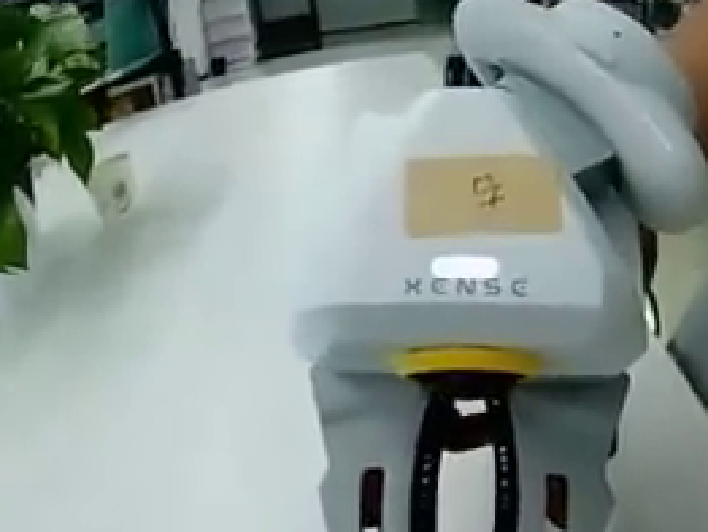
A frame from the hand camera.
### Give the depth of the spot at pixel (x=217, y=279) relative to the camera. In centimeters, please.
50.8

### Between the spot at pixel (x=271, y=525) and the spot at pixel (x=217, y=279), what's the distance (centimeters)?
28.4

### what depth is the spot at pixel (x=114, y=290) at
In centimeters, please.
54.2

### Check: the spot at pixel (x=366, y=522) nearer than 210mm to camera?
Yes

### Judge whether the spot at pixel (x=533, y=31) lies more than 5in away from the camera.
No

